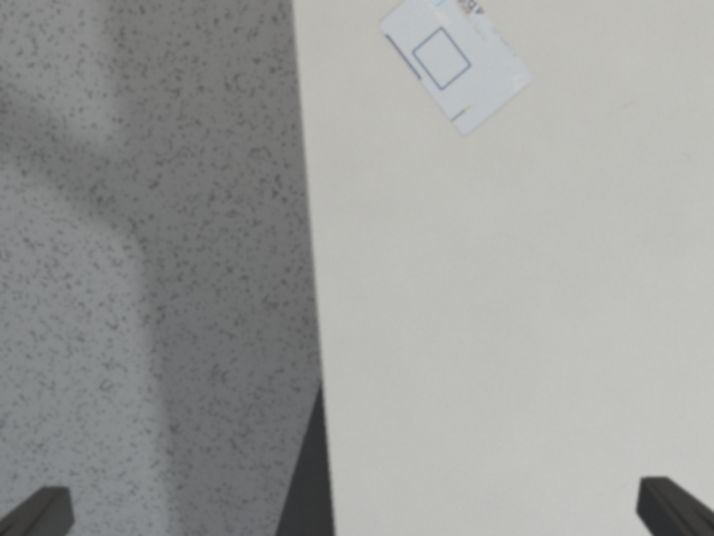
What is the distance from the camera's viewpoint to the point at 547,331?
14.93 inches

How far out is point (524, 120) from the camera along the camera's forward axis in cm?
35.6

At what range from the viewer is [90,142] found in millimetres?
1168

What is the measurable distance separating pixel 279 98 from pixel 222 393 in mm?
636

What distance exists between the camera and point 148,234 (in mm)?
1195

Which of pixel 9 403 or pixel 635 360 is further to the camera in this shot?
pixel 9 403

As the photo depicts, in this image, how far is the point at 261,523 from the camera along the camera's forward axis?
1301 millimetres

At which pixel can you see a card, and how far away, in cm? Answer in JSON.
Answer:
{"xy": [455, 53], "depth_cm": 35.1}

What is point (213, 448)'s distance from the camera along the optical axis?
4.179 ft

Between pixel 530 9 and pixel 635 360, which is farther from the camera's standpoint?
pixel 635 360

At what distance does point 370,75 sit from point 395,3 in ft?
0.14

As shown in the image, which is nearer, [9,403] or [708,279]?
[708,279]

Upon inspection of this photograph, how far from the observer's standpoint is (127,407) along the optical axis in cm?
126.6

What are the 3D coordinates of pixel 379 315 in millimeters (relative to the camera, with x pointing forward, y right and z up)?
(383, 15, -32)

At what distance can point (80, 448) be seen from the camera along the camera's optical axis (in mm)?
1289

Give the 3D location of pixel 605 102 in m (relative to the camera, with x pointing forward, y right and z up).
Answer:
(0.352, 0.153, 0.102)

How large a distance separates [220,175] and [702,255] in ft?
3.15

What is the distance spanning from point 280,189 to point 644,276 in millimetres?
882
